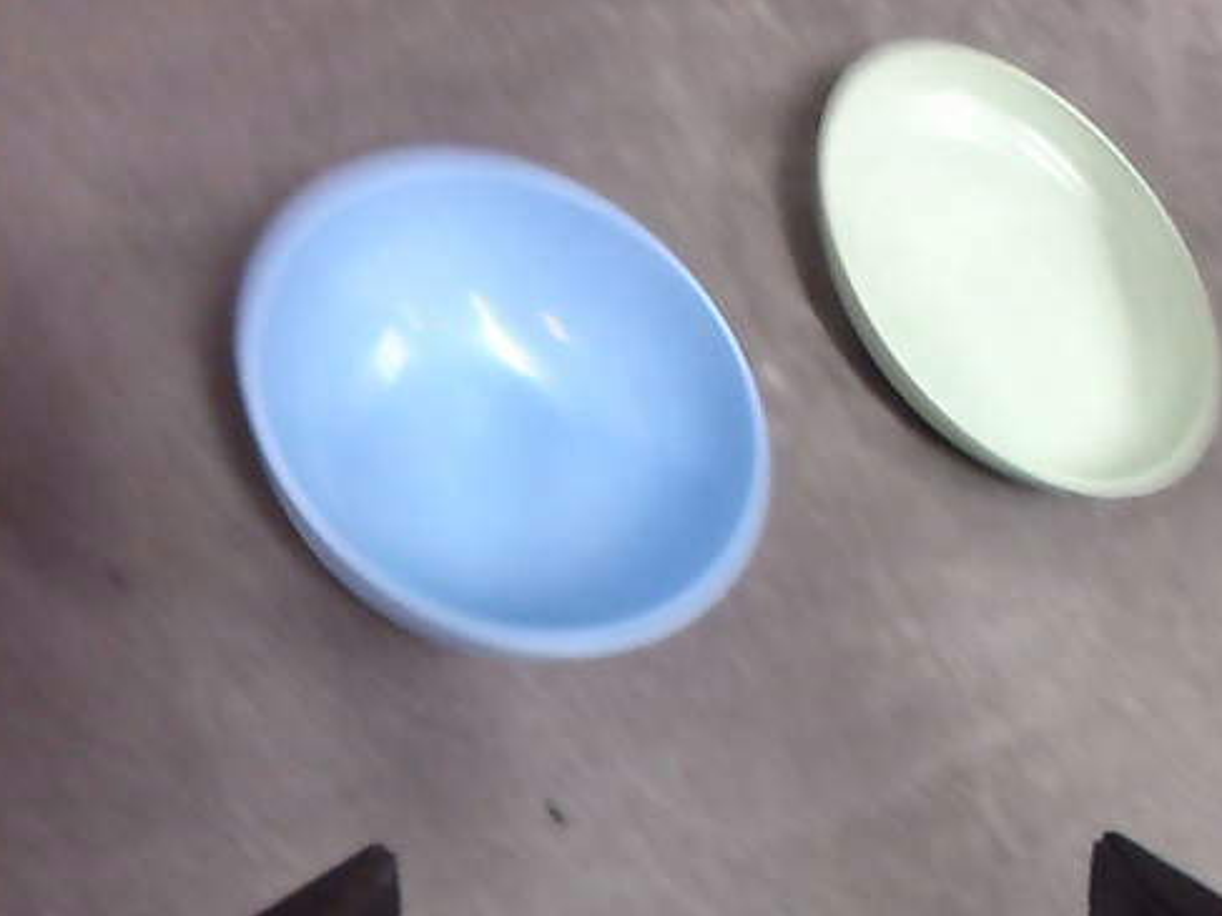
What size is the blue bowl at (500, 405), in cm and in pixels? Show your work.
Physical size ≈ 13.8 cm
Opposite edges: (416, 150), (585, 657)
Apparent size = √((585 - 416)² + (657 - 150)²) = 534 px
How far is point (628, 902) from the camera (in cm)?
31.7
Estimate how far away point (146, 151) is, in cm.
32.1
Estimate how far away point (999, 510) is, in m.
0.441
